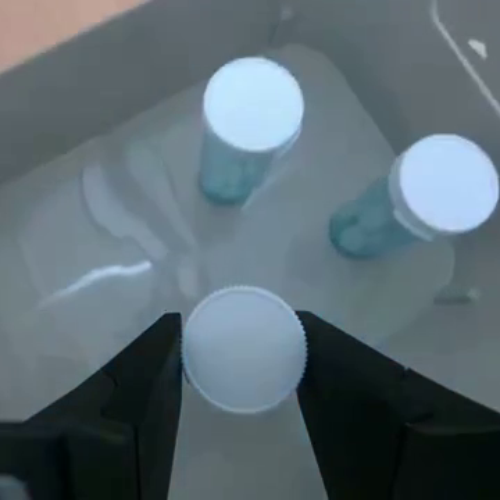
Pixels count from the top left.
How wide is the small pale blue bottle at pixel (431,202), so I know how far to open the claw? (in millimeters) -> About 23 mm across.
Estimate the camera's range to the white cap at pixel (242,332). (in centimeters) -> The white cap at pixel (242,332) sits about 10.0 cm away.
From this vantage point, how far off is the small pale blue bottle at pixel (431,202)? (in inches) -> Somewhere near 4.5 in.
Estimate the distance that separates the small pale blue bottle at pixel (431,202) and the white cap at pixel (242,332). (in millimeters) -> I'd say 61 mm.
